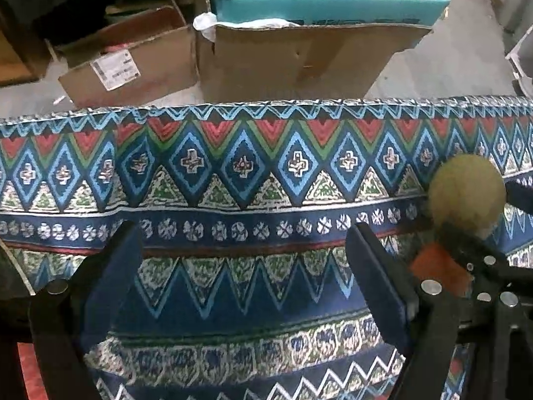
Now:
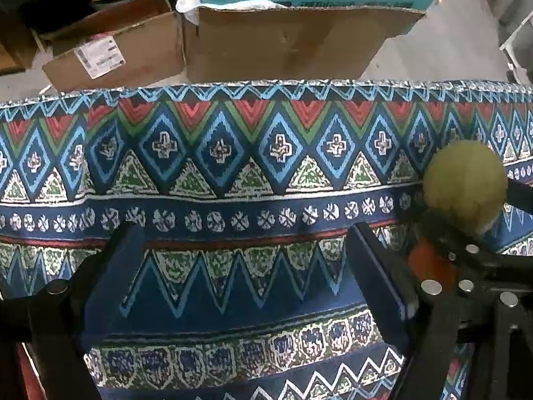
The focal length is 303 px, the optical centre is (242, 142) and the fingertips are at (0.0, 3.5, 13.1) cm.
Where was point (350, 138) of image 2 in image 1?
[361, 154]
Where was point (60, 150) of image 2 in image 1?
[90, 163]
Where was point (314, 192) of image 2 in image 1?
[328, 204]
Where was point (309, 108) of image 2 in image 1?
[324, 126]
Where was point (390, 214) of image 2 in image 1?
[397, 224]
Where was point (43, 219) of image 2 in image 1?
[73, 229]
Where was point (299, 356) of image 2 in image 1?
[313, 355]
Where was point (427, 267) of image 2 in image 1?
[431, 271]
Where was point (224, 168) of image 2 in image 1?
[246, 182]
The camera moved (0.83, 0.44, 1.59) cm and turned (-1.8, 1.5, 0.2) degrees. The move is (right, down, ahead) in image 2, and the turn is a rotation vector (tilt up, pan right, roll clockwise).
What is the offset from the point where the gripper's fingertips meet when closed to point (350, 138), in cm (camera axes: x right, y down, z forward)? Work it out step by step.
In image 1: (361, 154)
Lens distortion: small
Corrected for the turn = (361, 154) rotated by (1.8, -1.5, -0.2) degrees = (352, 144)
Disparity in y = 144 − 138 = 6 px, too small to triangulate
Depth by eye ≈ 18.8 cm
Right of the camera ≈ 7.0 cm
Down from the camera ≈ -0.3 cm
Offset = (right, down, depth) − fingertips = (7.0, -0.3, 18.8) − (0.0, 3.5, 13.1) = (7.0, -3.8, 5.7) cm
Between the fingers? no
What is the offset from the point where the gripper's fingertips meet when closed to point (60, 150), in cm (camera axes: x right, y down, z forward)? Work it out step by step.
In image 1: (90, 163)
Lens distortion: too large to triangulate
Depth by eye ≈ 17.2 cm
Right of the camera ≈ -11.9 cm
Down from the camera ≈ 0.5 cm
Offset = (right, down, depth) − fingertips = (-11.9, 0.5, 17.2) − (0.0, 3.5, 13.1) = (-11.9, -3.0, 4.1) cm
Between the fingers? no
